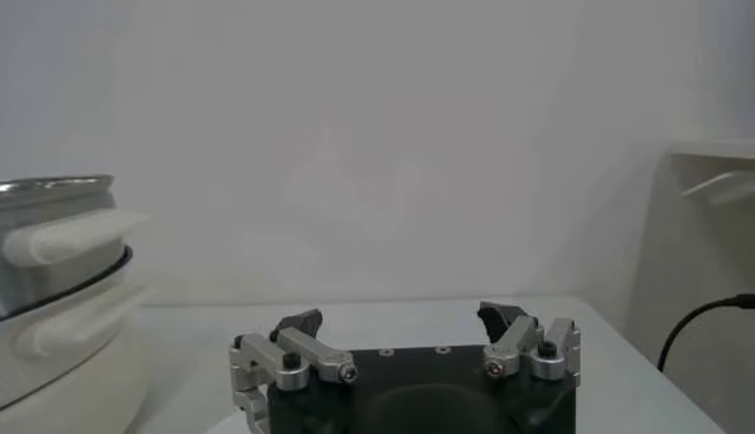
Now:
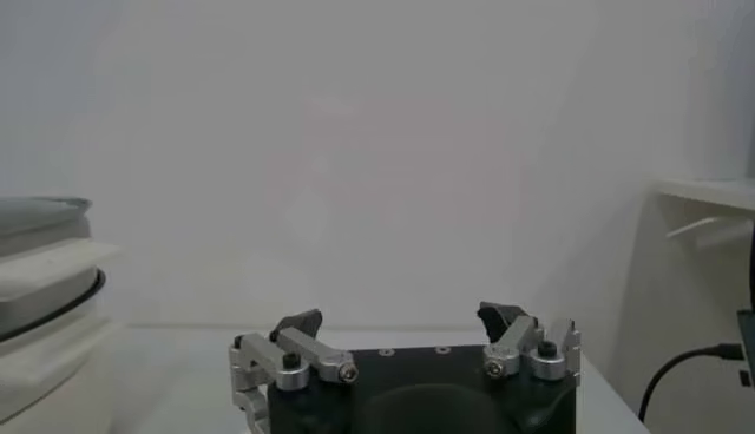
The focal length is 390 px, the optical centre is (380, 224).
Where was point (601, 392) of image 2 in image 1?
[618, 349]
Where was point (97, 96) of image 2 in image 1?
[107, 77]
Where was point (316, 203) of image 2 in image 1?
[330, 176]
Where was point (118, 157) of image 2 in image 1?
[131, 138]
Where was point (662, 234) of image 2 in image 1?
[676, 194]
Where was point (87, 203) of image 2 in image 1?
[111, 177]
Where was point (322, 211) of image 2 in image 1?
[336, 184]
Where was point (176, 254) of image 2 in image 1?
[193, 233]
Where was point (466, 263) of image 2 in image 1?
[481, 231]
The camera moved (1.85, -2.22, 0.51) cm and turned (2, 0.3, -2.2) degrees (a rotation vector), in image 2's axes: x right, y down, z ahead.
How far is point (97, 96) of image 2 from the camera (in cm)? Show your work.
Same point in image 1: (107, 77)
Lens distortion: small
With the camera's turn undone = (107, 77) rotated by (-2, -0.3, 2.2) degrees = (113, 82)
Disparity in x = 113 - 97 = 16 px
Pixels from centre = 113 - 380 = -267 px
Depth = (focal length * move right - pixels from centre * move ahead) / disparity = (390 * 1.85 - (-267) * 0.51) / 16 = (721.5 - (-136.17)) / 16 = 857.67 / 16 = 53.6 cm
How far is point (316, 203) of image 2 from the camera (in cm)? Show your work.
Same point in image 1: (330, 176)
Lens distortion: small
With the camera's turn undone = (330, 176) rotated by (-2, -0.3, 2.2) degrees = (330, 188)
Disparity in y = 188 - 203 = -15 px
Pixels from centre = 188 - 224 = -36 px
Depth = (focal length * move down - pixels from centre * move ahead) / disparity = (390 * (-2.22) - (-36) * 0.51) / (-15) = (-865.8 - (-18.36)) / (-15) = -847.44 / (-15) = 56.5 cm
